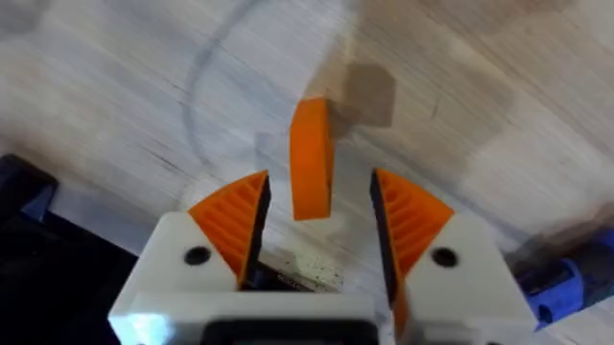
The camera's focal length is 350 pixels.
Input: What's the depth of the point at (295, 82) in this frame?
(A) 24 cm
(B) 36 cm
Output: (A)
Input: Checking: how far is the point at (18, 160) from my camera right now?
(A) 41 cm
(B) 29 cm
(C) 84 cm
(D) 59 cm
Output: (B)
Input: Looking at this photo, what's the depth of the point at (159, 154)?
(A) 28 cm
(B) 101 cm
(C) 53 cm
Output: (A)
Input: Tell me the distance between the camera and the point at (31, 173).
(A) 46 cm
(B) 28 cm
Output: (B)
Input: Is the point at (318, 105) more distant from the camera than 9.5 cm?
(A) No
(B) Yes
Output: (B)
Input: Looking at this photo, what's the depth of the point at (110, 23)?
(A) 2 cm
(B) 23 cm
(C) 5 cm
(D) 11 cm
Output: (B)
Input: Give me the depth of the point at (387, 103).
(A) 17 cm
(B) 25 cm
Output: (B)
